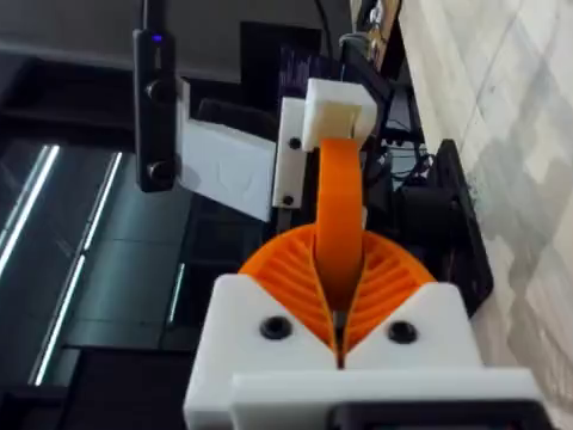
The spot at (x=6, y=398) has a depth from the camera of 2.05 metres.
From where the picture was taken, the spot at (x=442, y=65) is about 0.54 metres away.
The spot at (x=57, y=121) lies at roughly 3.14 metres from the camera.
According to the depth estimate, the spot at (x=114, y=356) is 1.78 metres from the camera.
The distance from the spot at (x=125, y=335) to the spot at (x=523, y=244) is 3.41 metres.
